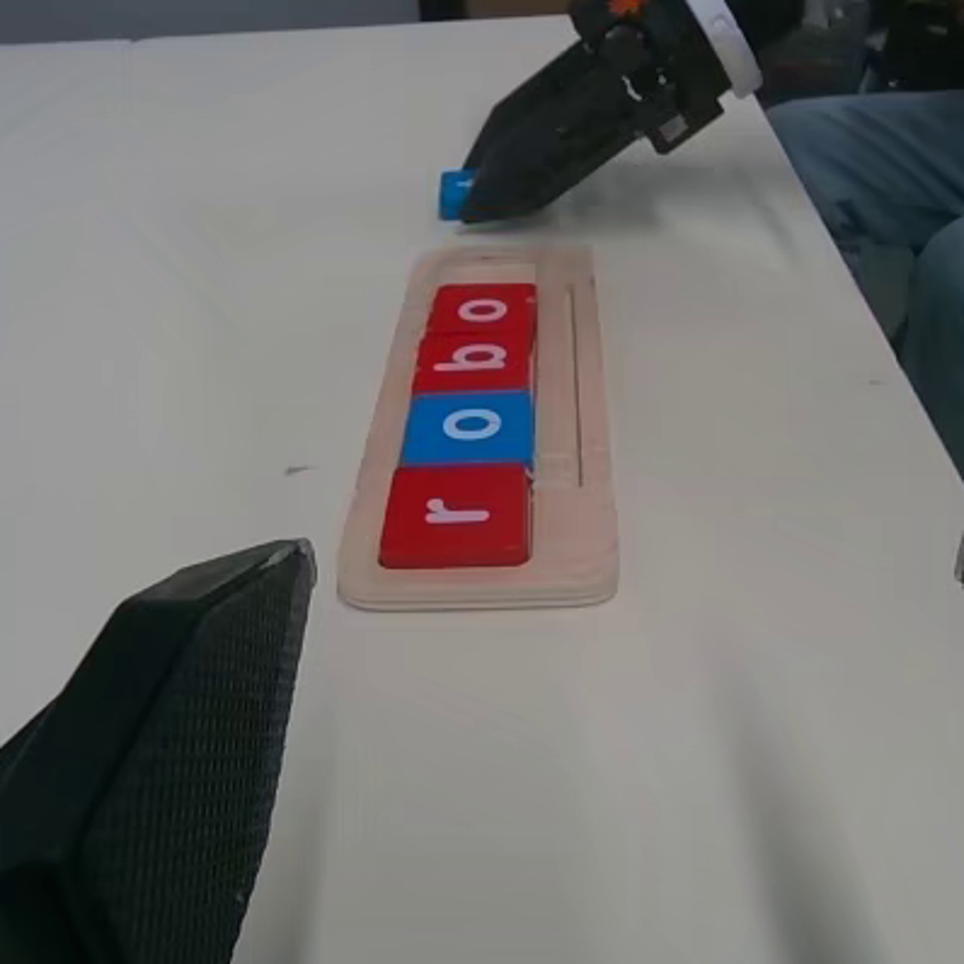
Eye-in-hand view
**What's the minimum gripper opening that fits around the red block located at (454, 514)? Give it in mm. Roughly is fine.**
roughly 33 mm

